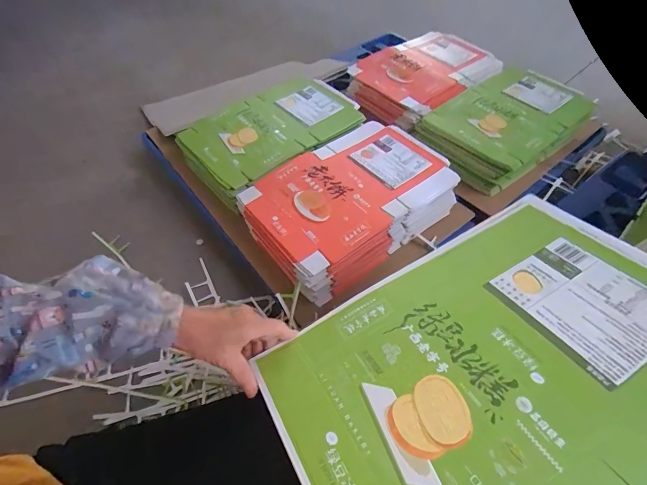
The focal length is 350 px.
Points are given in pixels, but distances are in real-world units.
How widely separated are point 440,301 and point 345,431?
0.619 feet

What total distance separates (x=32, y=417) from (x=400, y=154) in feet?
3.512

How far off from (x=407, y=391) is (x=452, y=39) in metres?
1.337

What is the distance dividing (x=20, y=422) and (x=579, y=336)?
1.103 metres

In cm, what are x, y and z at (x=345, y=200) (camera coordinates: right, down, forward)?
(4.9, -9.3, 78.4)

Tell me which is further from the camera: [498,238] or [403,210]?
[403,210]

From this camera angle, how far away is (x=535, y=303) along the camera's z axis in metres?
0.418

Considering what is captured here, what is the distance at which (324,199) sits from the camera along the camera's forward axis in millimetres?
792

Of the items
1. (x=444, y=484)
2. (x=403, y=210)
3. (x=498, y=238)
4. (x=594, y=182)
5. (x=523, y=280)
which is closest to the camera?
(x=444, y=484)

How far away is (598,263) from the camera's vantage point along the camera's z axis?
0.446 meters

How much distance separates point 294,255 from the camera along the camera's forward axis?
740 millimetres

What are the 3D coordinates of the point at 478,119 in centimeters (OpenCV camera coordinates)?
(43.4, -34.5, 98.8)

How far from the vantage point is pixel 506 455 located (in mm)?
319

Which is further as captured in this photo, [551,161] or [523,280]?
[551,161]

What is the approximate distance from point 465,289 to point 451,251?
0.210 ft

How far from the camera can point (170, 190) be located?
1543mm

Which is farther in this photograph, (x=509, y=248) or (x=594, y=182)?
(x=594, y=182)

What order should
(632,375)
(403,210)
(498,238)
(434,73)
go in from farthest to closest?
(434,73), (403,210), (498,238), (632,375)

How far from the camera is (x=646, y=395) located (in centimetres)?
33.6

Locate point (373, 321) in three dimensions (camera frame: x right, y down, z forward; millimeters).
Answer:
(61, 96, 429)

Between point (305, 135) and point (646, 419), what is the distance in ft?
2.886

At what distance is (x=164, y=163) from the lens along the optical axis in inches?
54.95

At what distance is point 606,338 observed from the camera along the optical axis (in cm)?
37.8
